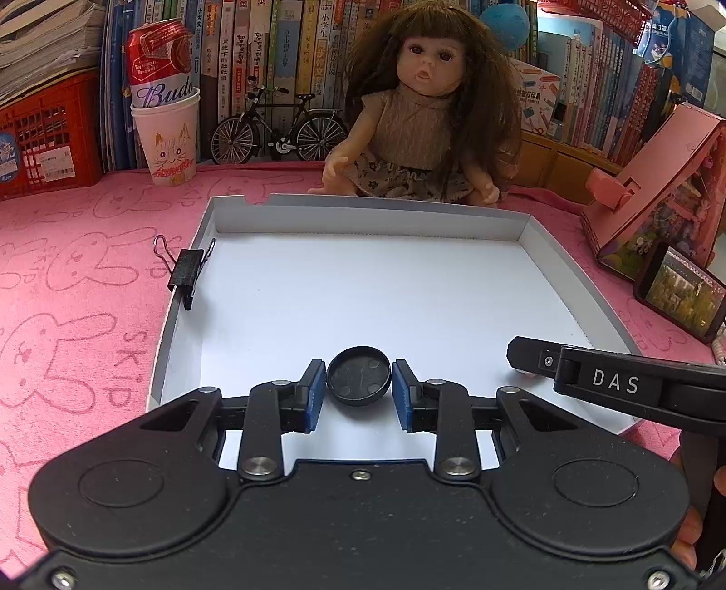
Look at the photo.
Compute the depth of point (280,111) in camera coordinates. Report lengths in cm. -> 36.2
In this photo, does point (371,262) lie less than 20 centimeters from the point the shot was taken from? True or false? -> false
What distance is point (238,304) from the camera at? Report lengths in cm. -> 20.4
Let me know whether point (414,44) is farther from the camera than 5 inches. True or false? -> true
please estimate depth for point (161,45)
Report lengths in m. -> 0.212
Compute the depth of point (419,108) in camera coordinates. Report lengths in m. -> 0.299
